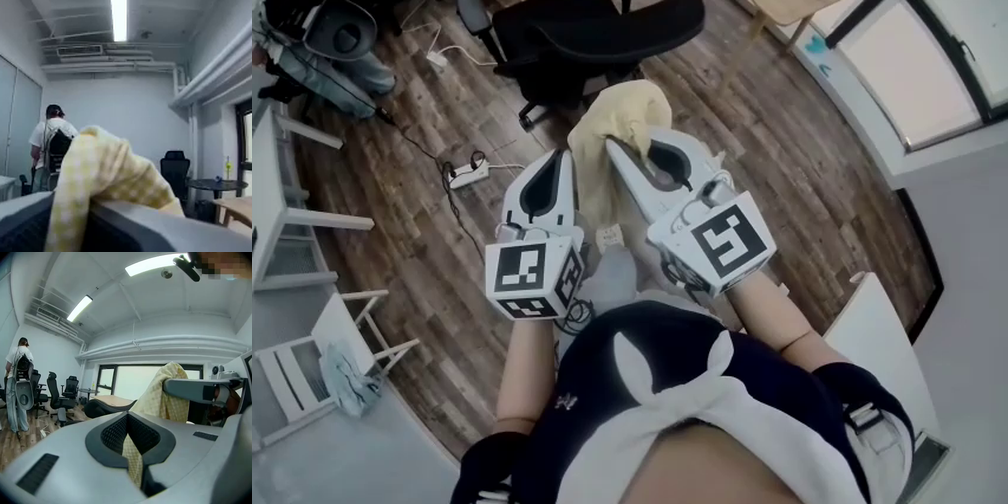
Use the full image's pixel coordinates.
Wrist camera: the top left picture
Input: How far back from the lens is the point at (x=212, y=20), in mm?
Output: It's about 2775 millimeters away.
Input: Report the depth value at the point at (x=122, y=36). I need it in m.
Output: Looks like 2.785 meters.
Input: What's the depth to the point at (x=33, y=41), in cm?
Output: It's about 325.8 centimeters away.
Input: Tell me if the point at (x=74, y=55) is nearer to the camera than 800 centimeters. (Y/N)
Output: Y
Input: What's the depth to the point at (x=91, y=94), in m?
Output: Its depth is about 4.064 meters.
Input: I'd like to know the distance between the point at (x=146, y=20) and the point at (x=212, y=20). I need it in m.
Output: Somewhere around 1.164 meters.
